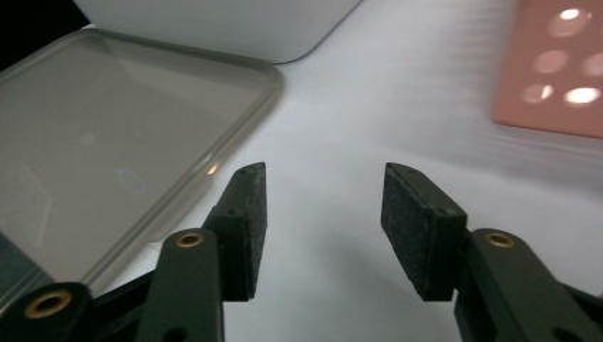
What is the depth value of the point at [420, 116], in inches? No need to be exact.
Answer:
Approximately 7 inches.
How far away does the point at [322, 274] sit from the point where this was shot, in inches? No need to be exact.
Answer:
Around 5 inches.
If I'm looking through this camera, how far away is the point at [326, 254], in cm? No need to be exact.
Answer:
I'd estimate 13 centimetres.
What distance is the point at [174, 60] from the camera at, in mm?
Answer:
Maybe 270 millimetres.
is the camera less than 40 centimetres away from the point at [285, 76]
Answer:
Yes.
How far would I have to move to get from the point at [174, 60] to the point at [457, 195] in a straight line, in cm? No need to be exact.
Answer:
Roughly 25 centimetres in a straight line.
